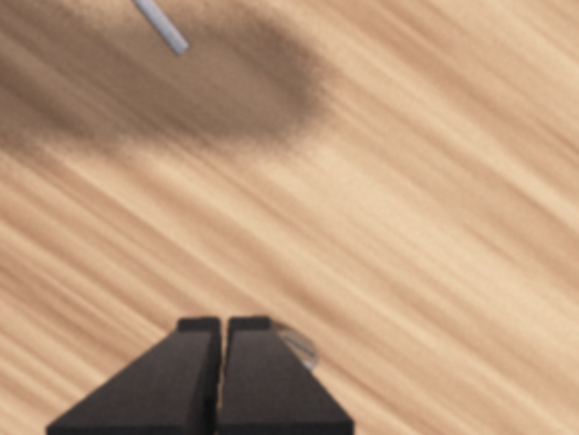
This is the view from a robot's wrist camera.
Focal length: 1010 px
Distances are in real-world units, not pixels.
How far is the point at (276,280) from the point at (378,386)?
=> Approx. 45 millimeters.
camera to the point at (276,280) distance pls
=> Approx. 295 millimeters.
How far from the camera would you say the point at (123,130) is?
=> Approx. 285 millimeters.
